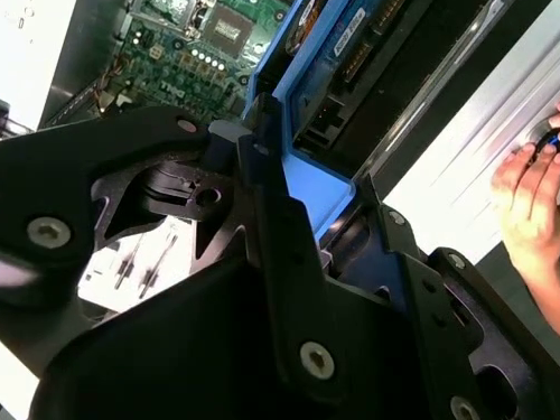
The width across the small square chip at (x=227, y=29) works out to 41 mm.
